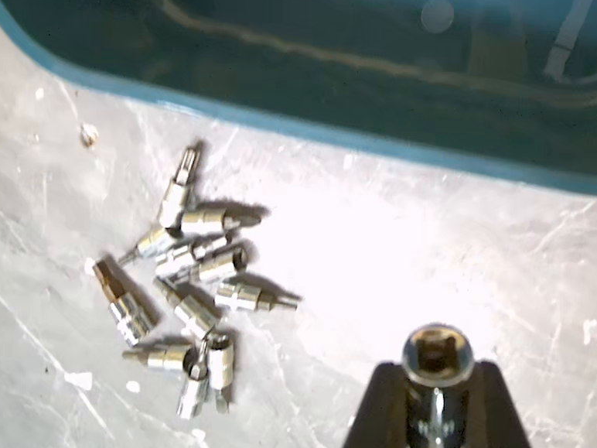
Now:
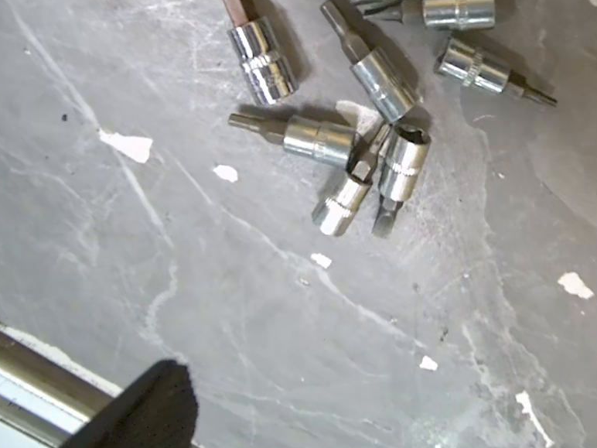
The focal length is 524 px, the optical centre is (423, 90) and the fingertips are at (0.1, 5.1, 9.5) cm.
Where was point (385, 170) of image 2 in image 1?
[207, 369]
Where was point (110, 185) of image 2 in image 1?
[75, 406]
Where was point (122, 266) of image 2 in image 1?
out of view
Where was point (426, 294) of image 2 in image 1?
[268, 447]
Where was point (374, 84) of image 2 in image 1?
[187, 319]
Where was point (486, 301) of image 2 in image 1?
[307, 446]
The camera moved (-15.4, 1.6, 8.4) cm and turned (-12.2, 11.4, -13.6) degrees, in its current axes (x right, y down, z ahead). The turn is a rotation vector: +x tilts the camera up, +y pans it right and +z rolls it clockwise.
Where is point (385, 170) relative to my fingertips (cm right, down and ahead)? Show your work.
In image 1: (207, 369)
Lens distortion: small
Without the rotation = (207, 369) rotated by (12.2, -11.4, 13.6) degrees = (45, 192)
Parallax in x = 45 - 385 = -340 px
Pixels from centre = 45 - 423 = -378 px
Depth = (focal length * move right - pixels from centre * move ahead) / parallax = (524 * (-15.4) - (-378) * 8.4) / (-340) = (-8069.6 - (-3175.2)) / (-340) = -4894.4 / (-340) = 14.4 cm
Right of the camera = (x - centre x) * depth / focal length = (385 - 423) * 14.4 / 524 = -1.0 cm
Down from the camera = (y - centre y) * depth / focal length = (170 - 90) * 14.4 / 524 = 2.2 cm
From the fingertips = (right, down, depth) - fingertips = (-1.0, 2.2, 14.4) - (0.1, 5.1, 9.5) = (-1.1, -2.9, 4.9) cm
Would closing now pinch that exact spot? no
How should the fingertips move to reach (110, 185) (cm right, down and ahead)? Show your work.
In image 1: (75, 406)
Lens distortion: small
Without the rotation = (75, 406) rotated by (12.2, -11.4, 13.6) degrees = (-118, 204)
Parallax in x = -118 - 110 = -228 px
Pixels from centre = -118 - 423 = -541 px
Depth = (focal length * move right - pixels from centre * move ahead) / parallax = (524 * (-15.4) - (-541) * 8.4) / (-228) = (-8069.6 - (-4544.4)) / (-228) = -3525.2 / (-228) = 15.5 cm
Right of the camera: about -9.3 cm
Down from the camera: about 2.6 cm
From the fingertips = (right, down, depth) - fingertips = (-9.3, 2.6, 15.5) - (0.1, 5.1, 9.5) = (-9.4, -2.5, 6.0) cm
Would closing now pinch that exact spot? no
